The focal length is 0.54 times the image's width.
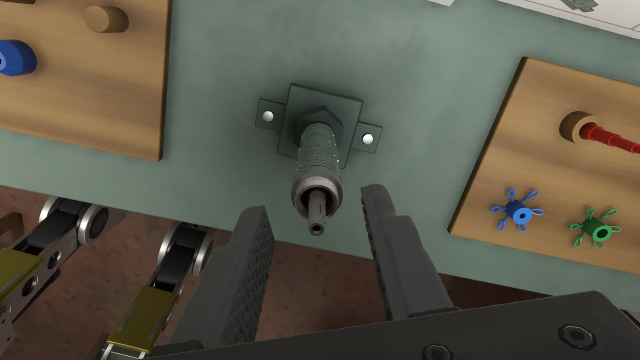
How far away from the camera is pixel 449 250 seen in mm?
341

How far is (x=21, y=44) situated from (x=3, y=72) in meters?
0.024

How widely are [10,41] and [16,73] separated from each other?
0.022 m

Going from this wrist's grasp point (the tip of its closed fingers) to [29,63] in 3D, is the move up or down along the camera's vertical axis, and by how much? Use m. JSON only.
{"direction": "up", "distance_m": 0.101}

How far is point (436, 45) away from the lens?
268mm

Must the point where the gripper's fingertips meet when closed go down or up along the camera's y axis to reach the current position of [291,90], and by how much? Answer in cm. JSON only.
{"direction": "up", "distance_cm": 8.5}

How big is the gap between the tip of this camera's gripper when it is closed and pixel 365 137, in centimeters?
15.1

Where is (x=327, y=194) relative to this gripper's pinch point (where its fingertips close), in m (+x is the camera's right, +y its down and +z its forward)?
(0.005, -0.009, 0.013)

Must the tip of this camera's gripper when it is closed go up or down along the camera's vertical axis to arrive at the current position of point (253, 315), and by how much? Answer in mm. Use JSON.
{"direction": "down", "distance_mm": 27}

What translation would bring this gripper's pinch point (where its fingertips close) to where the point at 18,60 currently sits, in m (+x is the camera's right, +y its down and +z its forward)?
(-0.213, -0.100, 0.097)

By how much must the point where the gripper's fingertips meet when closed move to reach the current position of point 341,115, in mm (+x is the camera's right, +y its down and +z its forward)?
(19, -67, 127)

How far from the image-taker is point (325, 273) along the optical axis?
1.393 meters

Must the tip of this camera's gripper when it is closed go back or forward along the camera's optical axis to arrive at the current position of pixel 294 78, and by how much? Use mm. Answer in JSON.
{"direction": "forward", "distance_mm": 126}

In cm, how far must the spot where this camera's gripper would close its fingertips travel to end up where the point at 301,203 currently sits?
1.7

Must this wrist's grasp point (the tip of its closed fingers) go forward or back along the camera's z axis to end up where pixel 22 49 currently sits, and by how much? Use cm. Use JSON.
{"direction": "forward", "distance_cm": 10.0}

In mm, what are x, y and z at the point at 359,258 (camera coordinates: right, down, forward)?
(154, 306, 1365)

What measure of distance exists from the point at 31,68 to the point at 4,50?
0.020m

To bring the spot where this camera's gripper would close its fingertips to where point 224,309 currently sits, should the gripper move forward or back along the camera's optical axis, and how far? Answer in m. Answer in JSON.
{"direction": "back", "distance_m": 0.058}

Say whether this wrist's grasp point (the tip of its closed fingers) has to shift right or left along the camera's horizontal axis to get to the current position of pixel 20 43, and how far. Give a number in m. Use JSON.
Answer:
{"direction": "left", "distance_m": 0.216}

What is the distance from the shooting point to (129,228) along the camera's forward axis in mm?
1315
